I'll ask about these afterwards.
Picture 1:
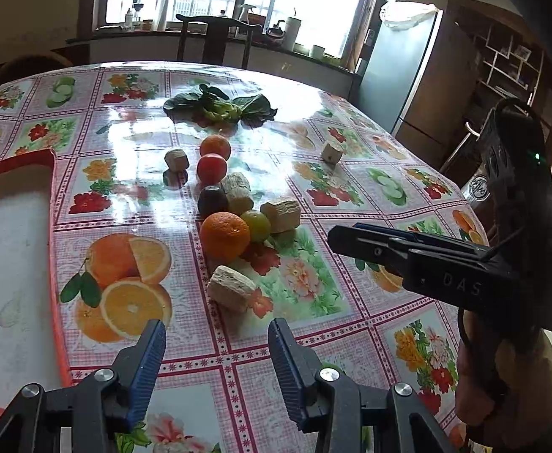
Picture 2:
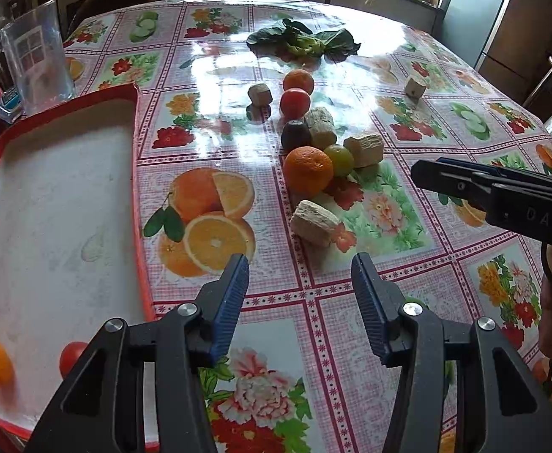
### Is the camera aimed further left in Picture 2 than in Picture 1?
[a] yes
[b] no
[a] yes

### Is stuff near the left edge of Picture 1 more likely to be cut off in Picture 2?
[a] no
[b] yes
[a] no

